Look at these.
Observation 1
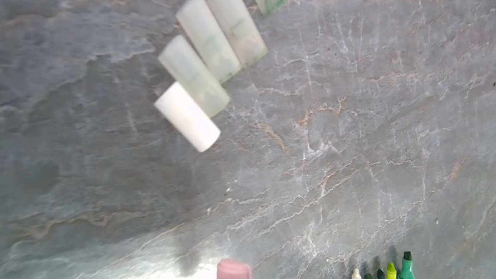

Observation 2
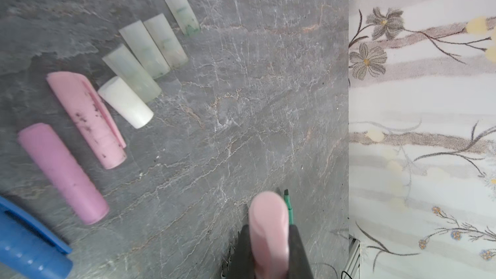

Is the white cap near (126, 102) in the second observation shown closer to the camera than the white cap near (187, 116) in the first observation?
no
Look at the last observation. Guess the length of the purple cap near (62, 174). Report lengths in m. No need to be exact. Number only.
0.06
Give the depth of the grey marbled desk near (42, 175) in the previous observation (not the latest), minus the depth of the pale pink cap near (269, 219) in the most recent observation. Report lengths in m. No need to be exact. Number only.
0.03
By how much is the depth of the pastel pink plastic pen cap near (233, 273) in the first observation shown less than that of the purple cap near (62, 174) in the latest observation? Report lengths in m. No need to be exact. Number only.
0.03
